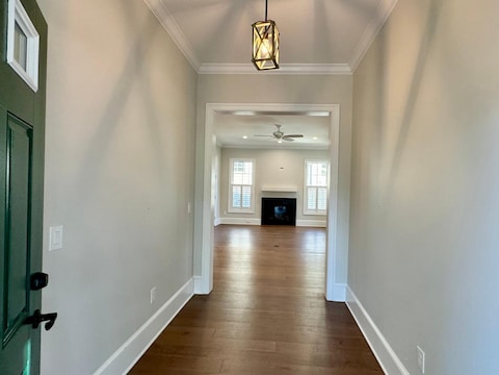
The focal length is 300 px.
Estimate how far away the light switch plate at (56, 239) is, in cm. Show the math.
Endpoints: (56, 225), (55, 250)
Actual span: about 11.8 cm
Span in the image = sqrt((56 - 55)^2 + (250 - 225)^2) = 25 px
Distance = focal length * actual span / span in the image = 300 * 11.8 / 25 = 141.6 cm
